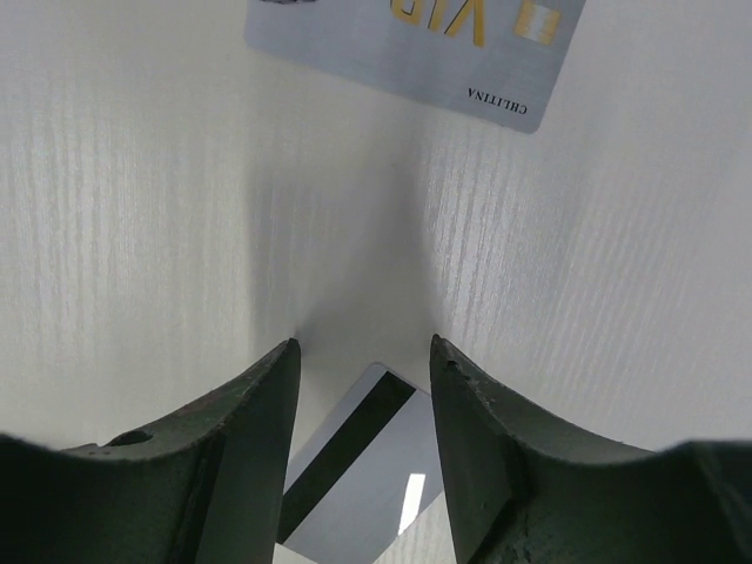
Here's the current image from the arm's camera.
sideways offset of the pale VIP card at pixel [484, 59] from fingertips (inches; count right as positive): 1.3
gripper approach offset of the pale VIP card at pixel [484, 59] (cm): 4.7
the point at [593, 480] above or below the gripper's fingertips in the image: below
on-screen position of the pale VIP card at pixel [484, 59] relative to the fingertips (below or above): above
